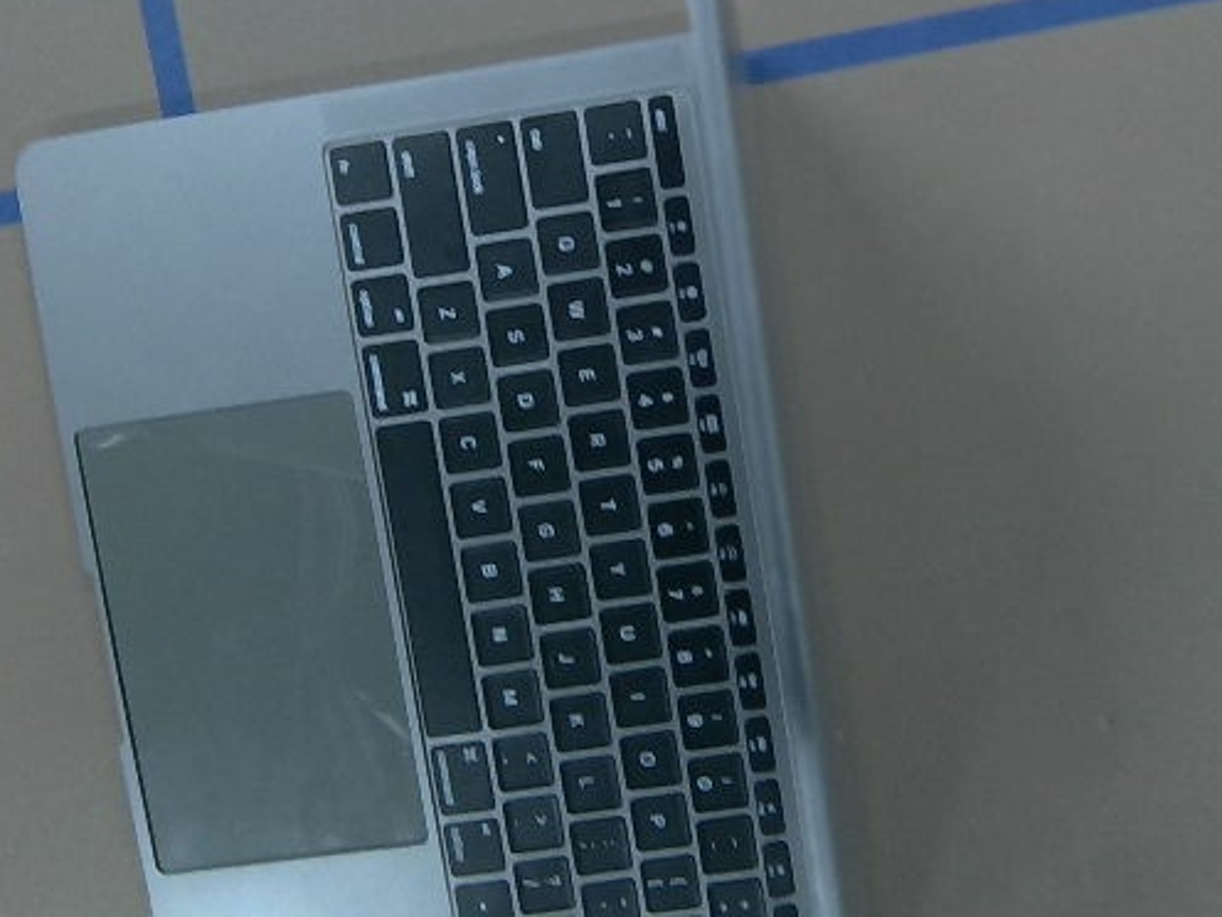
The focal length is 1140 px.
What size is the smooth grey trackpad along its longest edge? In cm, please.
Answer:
13.8 centimetres
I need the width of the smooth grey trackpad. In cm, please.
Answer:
8.5 centimetres
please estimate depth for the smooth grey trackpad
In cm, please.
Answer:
34.5 centimetres
